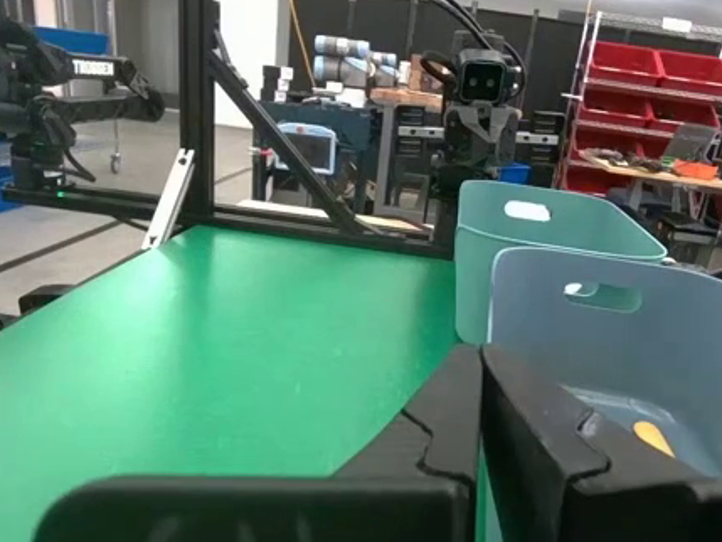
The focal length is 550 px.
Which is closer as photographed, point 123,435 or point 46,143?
point 123,435

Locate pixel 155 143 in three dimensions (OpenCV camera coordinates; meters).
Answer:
(-1.740, -1.089, 4.884)

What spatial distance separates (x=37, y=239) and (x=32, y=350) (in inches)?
123.76

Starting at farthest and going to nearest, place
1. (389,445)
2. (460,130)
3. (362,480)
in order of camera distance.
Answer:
(460,130) > (389,445) > (362,480)

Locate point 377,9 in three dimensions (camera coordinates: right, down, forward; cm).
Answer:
(13.9, -203.3, 423.4)

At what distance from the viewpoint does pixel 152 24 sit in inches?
171.43

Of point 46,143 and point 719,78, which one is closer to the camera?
point 46,143

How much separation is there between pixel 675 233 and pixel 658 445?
2489 mm

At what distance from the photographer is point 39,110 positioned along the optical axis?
766mm

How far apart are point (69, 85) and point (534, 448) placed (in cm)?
85.8

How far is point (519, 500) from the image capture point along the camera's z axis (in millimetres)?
75

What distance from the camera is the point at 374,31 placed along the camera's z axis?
4.274 metres

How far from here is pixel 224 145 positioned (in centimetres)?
446.4

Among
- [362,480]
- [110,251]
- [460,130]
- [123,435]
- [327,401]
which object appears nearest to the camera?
[362,480]

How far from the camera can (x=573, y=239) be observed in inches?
25.20

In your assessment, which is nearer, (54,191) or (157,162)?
(54,191)

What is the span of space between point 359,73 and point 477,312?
7.731 ft

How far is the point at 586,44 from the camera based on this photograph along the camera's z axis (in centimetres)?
356.6

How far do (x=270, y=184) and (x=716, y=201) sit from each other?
98.53 inches

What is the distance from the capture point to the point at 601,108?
138.93 inches

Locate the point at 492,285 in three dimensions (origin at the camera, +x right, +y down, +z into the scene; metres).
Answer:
(0.095, 0.010, 0.385)

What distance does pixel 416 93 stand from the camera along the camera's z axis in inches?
99.78

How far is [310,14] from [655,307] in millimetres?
4485
